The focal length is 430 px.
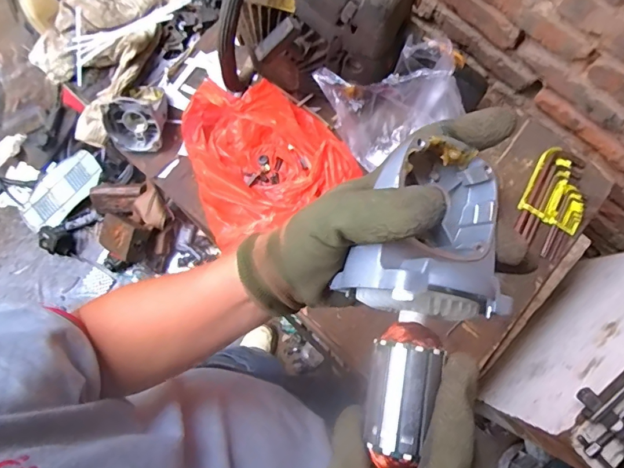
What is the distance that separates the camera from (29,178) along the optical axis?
1.587 metres

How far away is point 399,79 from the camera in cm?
57.0

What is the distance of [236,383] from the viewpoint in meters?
0.485

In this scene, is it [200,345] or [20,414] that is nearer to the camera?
[20,414]

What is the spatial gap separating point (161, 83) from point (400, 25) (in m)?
0.397

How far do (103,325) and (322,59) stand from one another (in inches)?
17.86

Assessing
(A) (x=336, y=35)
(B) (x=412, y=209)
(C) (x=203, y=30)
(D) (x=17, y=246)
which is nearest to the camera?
(B) (x=412, y=209)

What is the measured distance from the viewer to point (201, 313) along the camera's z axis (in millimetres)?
323

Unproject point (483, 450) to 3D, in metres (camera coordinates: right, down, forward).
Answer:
(0.469, 0.593, 1.178)

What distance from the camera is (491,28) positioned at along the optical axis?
31.34 inches

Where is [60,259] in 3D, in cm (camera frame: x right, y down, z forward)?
(-89.6, 9.2, 152.4)

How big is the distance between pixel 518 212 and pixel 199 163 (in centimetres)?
48.9

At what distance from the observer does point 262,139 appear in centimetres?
68.7

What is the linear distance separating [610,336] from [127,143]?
75.6 centimetres

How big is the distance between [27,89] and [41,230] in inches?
21.99

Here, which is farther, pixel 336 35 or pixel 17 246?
pixel 17 246

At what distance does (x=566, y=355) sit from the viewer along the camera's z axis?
0.608 metres

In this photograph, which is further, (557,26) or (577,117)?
(577,117)

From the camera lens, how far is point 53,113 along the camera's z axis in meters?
1.593

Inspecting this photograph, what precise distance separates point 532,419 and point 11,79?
6.476ft

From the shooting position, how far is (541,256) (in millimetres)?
628

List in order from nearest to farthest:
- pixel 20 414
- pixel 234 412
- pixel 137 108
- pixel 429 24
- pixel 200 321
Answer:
pixel 20 414
pixel 200 321
pixel 234 412
pixel 137 108
pixel 429 24

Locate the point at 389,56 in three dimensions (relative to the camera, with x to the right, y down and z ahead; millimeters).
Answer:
(109, -251, 608)
